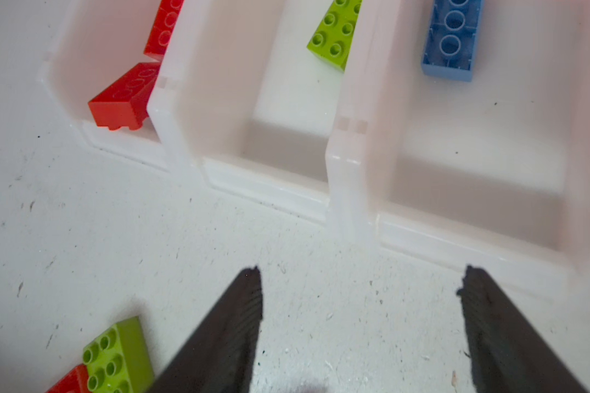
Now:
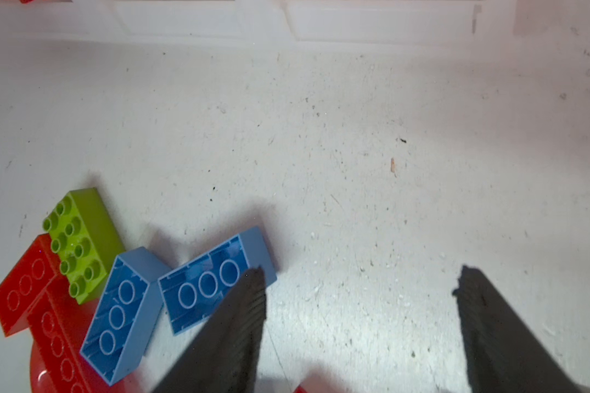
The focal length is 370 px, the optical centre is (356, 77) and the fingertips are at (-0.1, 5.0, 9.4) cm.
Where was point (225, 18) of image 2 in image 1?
[312, 204]
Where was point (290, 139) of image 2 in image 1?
[349, 320]
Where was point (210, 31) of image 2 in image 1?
[291, 207]
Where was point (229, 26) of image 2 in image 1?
[313, 209]
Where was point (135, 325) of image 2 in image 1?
out of view
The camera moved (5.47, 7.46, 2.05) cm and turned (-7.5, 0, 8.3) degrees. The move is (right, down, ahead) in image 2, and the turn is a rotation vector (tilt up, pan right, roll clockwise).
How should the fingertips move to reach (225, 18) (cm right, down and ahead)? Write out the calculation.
Match in image 1: (312, 204)
Lens distortion: small, but non-square pixels can throw off triangulation
Depth by eye ≈ 20.2 cm
Right of the camera ≈ -7.1 cm
Down from the camera ≈ -3.0 cm
Offset = (right, down, depth) - fingertips = (-7.1, -3.0, 20.2) - (-0.1, 5.0, 9.4) = (-7.0, -8.0, 10.8) cm
Between the fingers? no
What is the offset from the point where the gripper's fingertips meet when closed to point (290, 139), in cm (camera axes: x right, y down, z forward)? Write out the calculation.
Match in image 1: (349, 320)
Lens distortion: small, but non-square pixels can throw off triangulation
Depth by eye ≈ 22.7 cm
Right of the camera ≈ -4.1 cm
Down from the camera ≈ 3.5 cm
Offset = (right, down, depth) - fingertips = (-4.1, 3.5, 22.7) - (-0.1, 5.0, 9.4) = (-4.0, -1.5, 13.3) cm
Between the fingers? no
